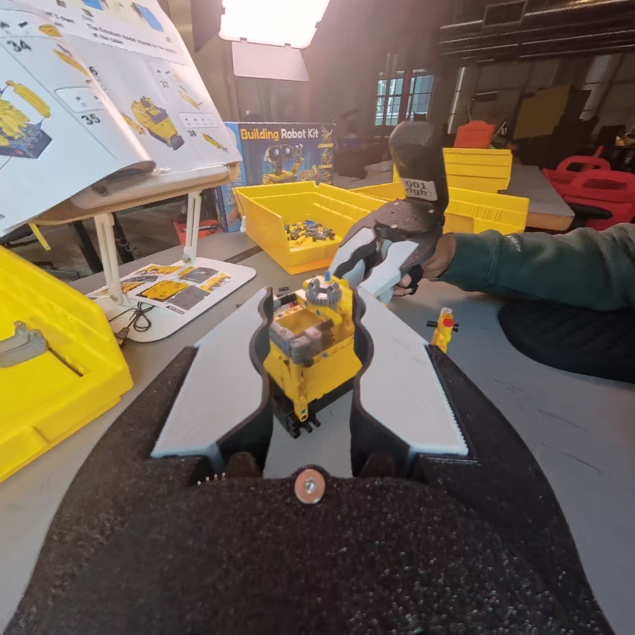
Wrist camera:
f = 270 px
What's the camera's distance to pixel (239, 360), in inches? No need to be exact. 3 in.
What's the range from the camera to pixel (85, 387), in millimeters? 201 mm.
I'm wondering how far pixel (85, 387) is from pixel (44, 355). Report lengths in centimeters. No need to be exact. 14 cm.
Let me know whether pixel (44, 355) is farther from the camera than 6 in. Yes.
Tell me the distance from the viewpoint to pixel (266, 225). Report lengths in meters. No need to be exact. 0.47 m.
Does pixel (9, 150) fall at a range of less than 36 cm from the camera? Yes.
